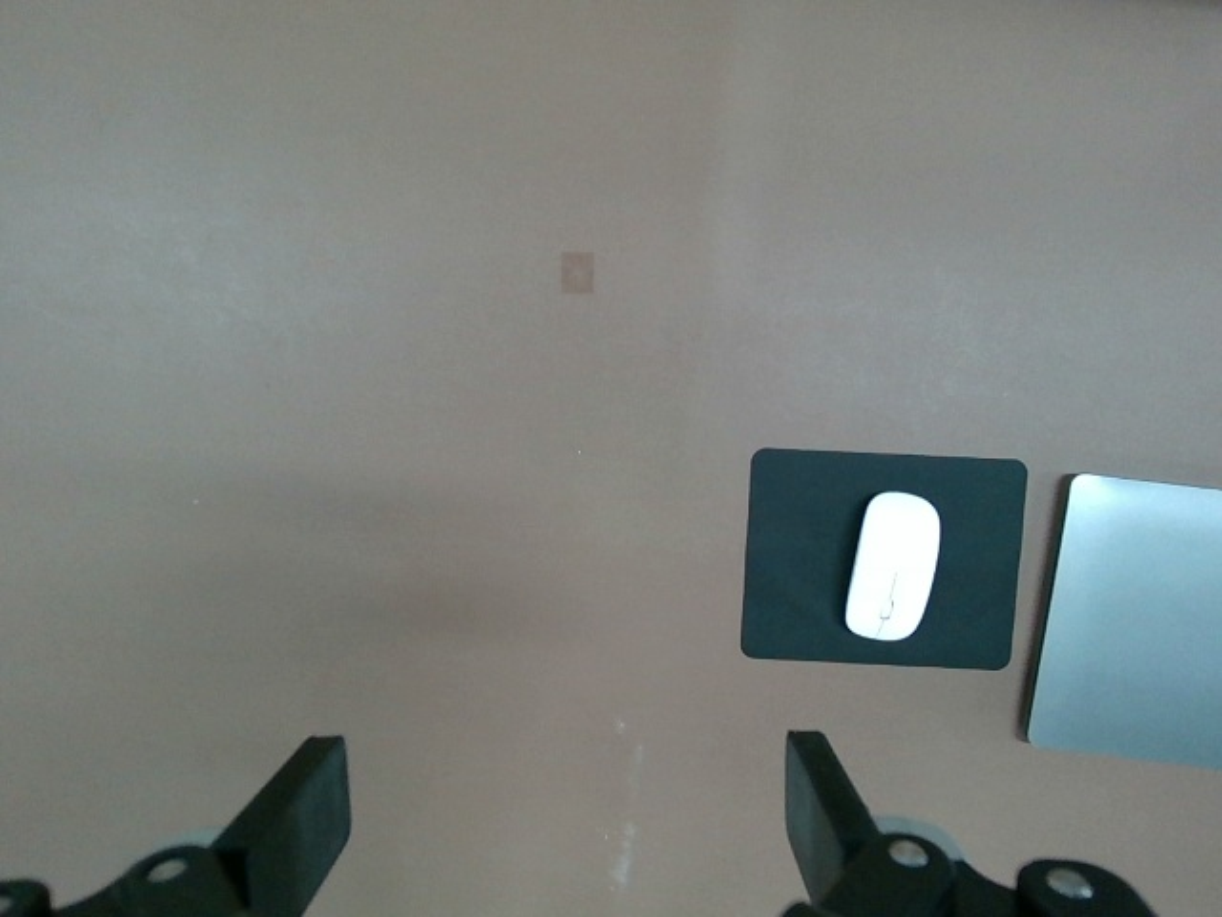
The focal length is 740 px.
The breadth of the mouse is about 6 centimetres.
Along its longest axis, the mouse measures 11 centimetres.
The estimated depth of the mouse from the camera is 55 centimetres.
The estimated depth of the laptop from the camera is 56 centimetres.
